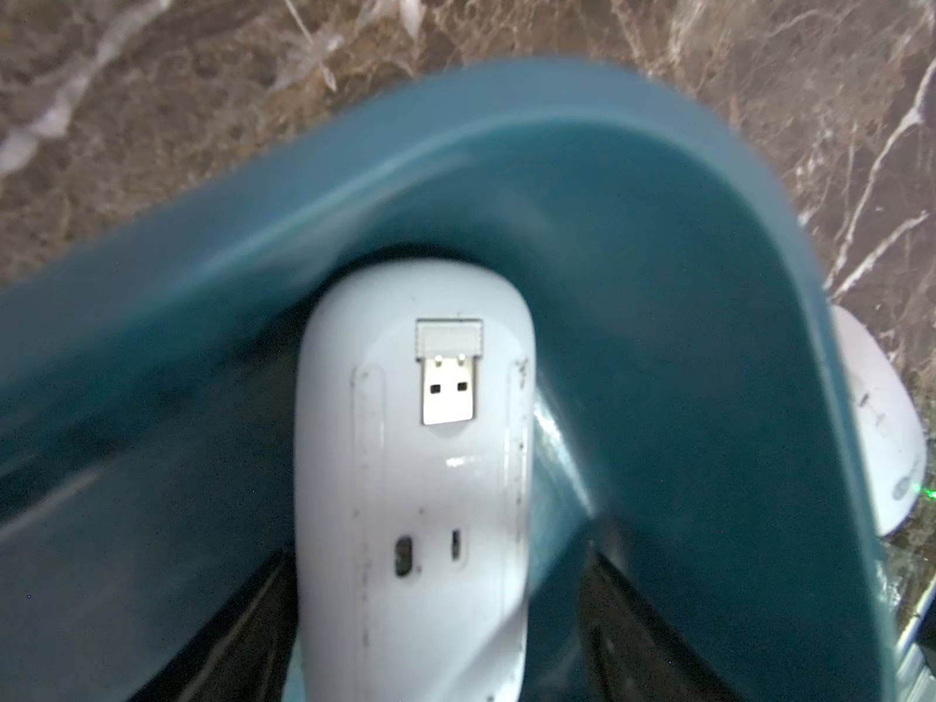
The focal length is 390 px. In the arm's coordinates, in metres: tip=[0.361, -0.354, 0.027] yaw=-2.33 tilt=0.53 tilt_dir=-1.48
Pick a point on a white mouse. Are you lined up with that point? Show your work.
White mouse: pixel (891, 437)
Spot straight below the gripper: (436, 572)
Error right in the picture ~ 0.174 m
Error up in the picture ~ 0.016 m
Picture right, in the arm's axes = (cos(yaw), sin(yaw)) = (cos(-2.33), sin(-2.33)) = (-0.688, -0.725)
Picture up, in the arm's axes = (-sin(yaw), cos(yaw)) = (0.725, -0.688)
Move = error right * picture right + error up * picture up = 0.174 * (-0.688, -0.725) + 0.016 * (0.725, -0.688) = (-0.108, -0.137) m
New position = tip + move = (0.361, -0.354) + (-0.108, -0.137) = (0.253, -0.491) m
Distance to move = sqrt((-0.108)**2 + (-0.137)**2) = 0.174 m
Lined up (within 0.02 m)? 0.174 >= 0.02, so no
